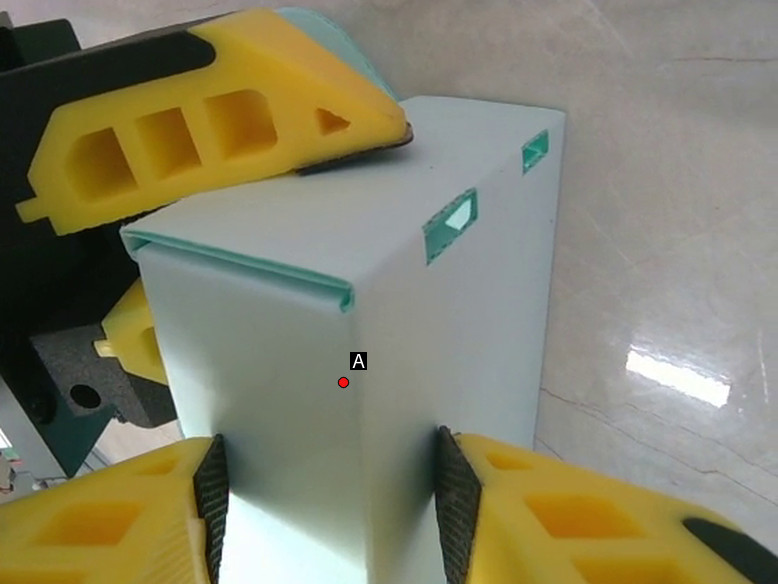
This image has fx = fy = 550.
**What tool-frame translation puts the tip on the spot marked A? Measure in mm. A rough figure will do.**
1 mm right, 28 mm up, 13 mm back

